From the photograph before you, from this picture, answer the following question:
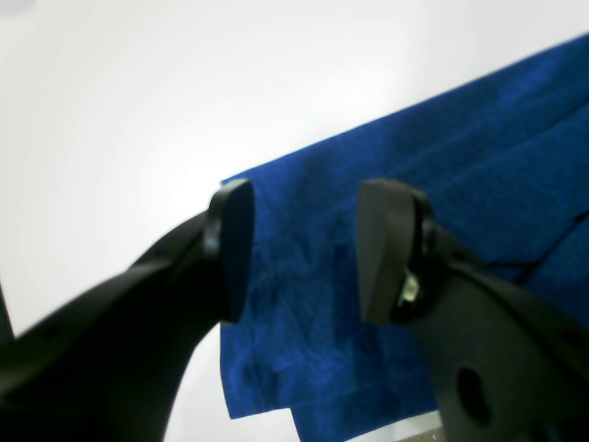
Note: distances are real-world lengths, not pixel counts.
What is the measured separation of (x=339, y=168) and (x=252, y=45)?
0.304 feet

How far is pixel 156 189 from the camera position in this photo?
208 millimetres

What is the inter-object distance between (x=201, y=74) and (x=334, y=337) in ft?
0.57

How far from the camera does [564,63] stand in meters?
0.16

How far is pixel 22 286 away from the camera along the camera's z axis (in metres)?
0.22

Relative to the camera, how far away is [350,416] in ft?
0.55

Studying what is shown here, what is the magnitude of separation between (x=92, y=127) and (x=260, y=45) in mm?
119

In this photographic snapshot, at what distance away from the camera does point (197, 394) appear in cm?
19.0

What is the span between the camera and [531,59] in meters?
0.17

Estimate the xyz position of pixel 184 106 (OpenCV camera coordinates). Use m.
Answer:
(-0.066, -0.070, 0.209)

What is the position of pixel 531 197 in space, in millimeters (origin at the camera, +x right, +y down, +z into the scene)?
(120, -12, 160)

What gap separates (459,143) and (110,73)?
218 mm

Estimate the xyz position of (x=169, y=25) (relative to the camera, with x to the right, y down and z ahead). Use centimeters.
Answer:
(-7.8, -12.3, 21.6)

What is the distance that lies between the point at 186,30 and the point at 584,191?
0.796 feet

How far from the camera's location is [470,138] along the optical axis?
0.17m

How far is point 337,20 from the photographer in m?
0.19

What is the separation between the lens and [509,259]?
0.529ft

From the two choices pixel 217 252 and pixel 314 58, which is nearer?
pixel 217 252

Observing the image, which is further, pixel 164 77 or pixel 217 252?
pixel 164 77

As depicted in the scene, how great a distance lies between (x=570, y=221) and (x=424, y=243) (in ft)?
0.42

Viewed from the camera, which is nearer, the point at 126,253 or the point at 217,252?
the point at 217,252
